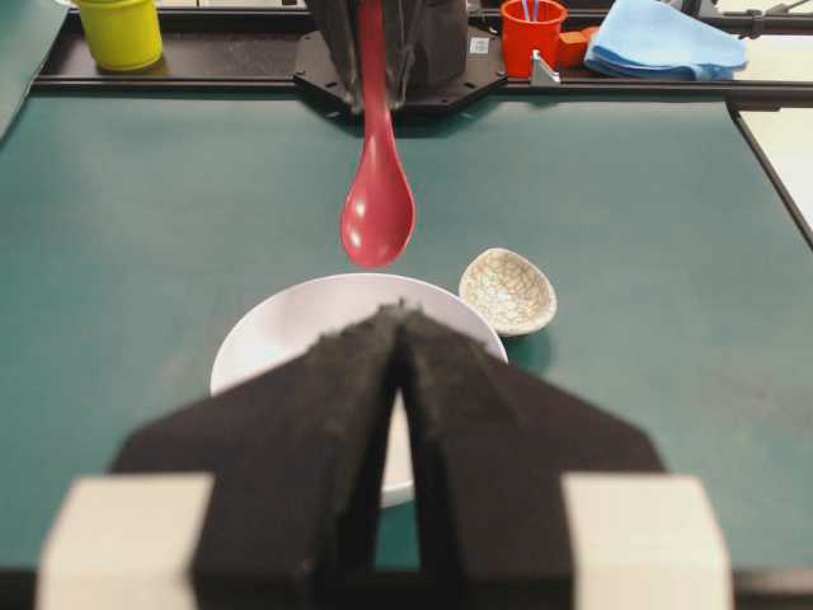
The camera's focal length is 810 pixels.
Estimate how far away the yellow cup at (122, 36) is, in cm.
75.7
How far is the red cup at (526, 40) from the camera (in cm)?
76.7
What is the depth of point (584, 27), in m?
0.864
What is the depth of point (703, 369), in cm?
48.0
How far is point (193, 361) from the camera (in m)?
0.484
